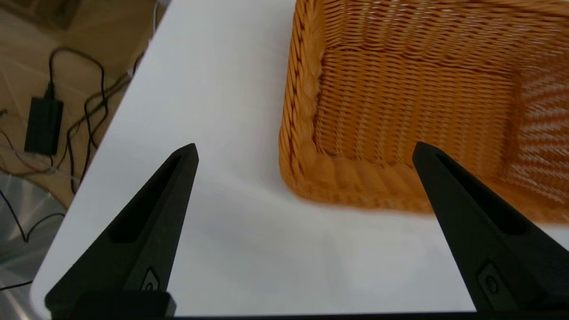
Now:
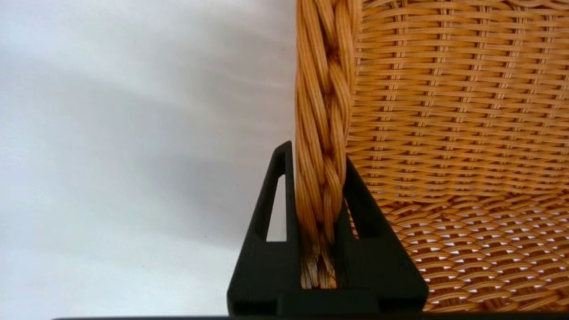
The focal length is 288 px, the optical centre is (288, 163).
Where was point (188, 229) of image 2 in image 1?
[248, 173]
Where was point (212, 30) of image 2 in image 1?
[277, 66]
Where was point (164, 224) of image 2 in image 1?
[235, 168]
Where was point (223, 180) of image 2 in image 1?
[273, 143]
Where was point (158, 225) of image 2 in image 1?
[232, 168]
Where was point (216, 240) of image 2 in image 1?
[264, 184]
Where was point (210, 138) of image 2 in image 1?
[269, 117]
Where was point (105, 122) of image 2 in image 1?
[219, 104]
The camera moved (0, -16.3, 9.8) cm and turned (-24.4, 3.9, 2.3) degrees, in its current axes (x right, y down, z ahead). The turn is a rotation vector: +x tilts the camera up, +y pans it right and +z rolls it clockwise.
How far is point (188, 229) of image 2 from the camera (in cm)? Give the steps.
Match in image 1: (248, 173)
Lens distortion: small
Without the rotation = (248, 173) rotated by (24.4, -3.9, -2.3) degrees = (221, 46)
Parallax in y = 46 - 229 = -183 px
Pixels from centre = 46 - 163 = -117 px
Depth = (focal length * move down - pixels from centre * move ahead) / parallax = (288 * (-16.3) - (-117) * 9.8) / (-183) = (-4694.4 - (-1146.6)) / (-183) = -3547.8 / (-183) = 19.4 cm
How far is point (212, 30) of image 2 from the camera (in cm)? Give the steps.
Match in image 1: (277, 66)
Lens distortion: small
Without the rotation = (277, 66) rotated by (24.4, -3.9, -2.3) degrees = (243, -106)
Parallax in y = -106 - 30 = -136 px
Pixels from centre = -106 - 163 = -269 px
Depth = (focal length * move down - pixels from centre * move ahead) / parallax = (288 * (-16.3) - (-269) * 9.8) / (-136) = (-4694.4 - (-2636.2)) / (-136) = -2058.2 / (-136) = 15.1 cm
